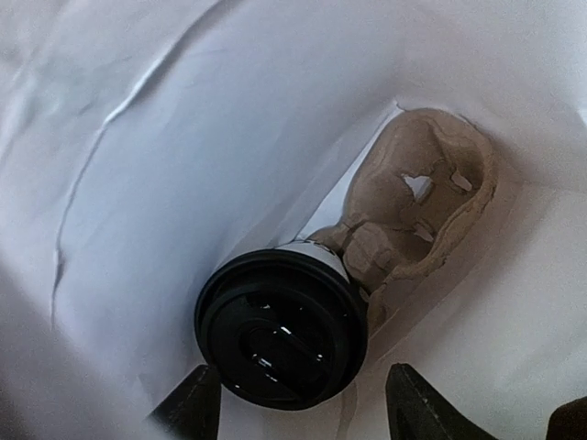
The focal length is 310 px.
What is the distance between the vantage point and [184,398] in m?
0.07

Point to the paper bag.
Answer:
[184,137]

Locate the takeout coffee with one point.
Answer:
(282, 328)

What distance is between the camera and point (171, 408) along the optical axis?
0.213ft

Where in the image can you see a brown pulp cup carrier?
(426, 206)

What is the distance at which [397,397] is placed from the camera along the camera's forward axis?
3.20 inches
